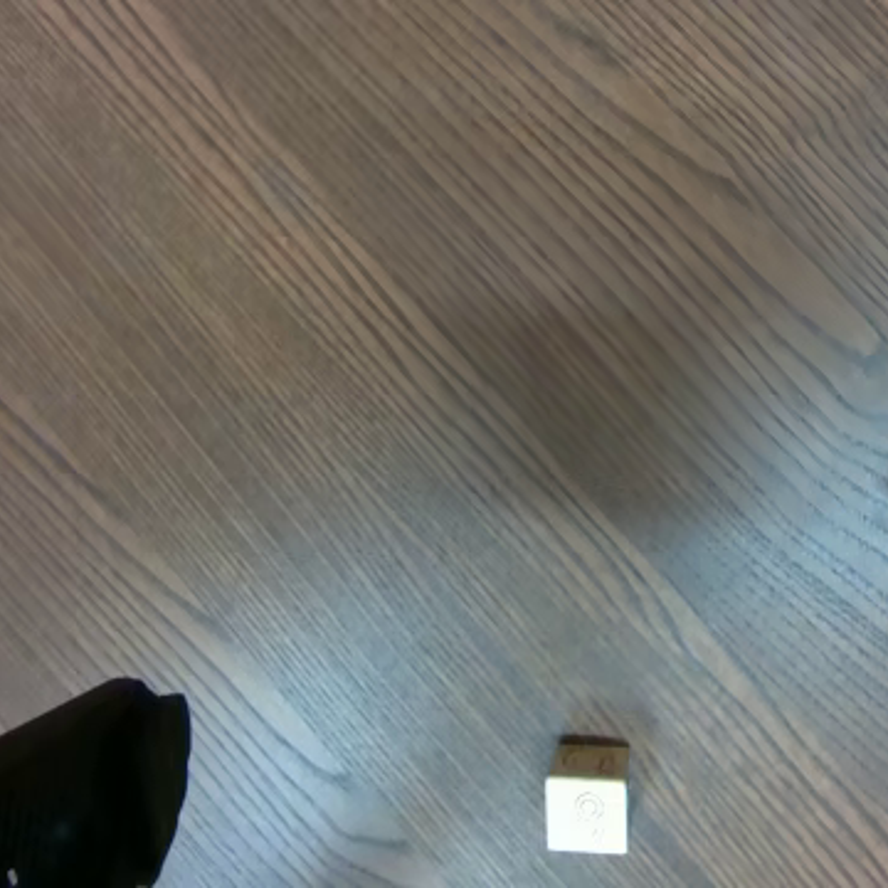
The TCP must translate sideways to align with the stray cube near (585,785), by 1.3 cm to the right.
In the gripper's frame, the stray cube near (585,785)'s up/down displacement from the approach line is 17.5 cm down.
